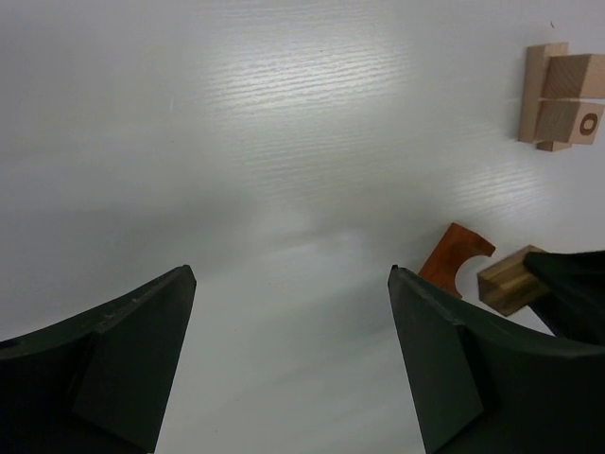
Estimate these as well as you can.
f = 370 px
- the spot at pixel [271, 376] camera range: 30.5 cm
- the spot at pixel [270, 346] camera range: 29.5 cm
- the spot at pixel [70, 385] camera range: 7.3 cm
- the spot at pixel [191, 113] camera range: 21.5 cm
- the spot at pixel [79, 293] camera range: 22.7 cm
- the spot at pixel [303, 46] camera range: 22.5 cm
